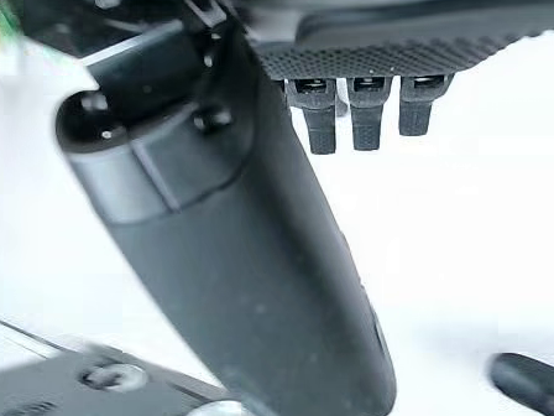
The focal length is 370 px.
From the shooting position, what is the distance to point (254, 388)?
8.9 centimetres

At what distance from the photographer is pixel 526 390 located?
0.493 meters

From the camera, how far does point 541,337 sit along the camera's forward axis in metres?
0.495

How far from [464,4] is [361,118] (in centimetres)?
10.1

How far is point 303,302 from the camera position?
0.258 ft

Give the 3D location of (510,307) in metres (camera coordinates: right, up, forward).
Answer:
(0.329, -0.139, 0.518)

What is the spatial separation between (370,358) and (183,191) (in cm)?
6.8

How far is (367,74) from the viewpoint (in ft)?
0.294

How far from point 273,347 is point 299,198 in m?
0.032

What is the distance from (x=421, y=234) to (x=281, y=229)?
0.578 metres

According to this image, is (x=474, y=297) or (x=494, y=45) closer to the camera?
(x=494, y=45)

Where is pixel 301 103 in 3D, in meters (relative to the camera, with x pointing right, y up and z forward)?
(0.008, 0.037, 0.128)

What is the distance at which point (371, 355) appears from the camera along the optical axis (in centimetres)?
9.8

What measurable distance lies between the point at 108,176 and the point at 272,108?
2.8cm

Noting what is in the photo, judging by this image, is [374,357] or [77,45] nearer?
[77,45]

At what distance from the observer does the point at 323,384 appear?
0.301 ft

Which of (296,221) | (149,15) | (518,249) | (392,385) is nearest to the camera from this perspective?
(149,15)

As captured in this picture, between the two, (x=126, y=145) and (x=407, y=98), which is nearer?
(x=126, y=145)

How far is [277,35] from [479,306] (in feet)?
1.944

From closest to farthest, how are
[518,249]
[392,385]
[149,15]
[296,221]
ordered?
[149,15] < [296,221] < [392,385] < [518,249]

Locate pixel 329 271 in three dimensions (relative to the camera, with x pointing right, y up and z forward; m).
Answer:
(0.011, -0.013, 0.082)

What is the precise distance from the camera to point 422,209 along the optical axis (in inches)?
23.48

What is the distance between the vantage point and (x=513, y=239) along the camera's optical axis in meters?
0.512
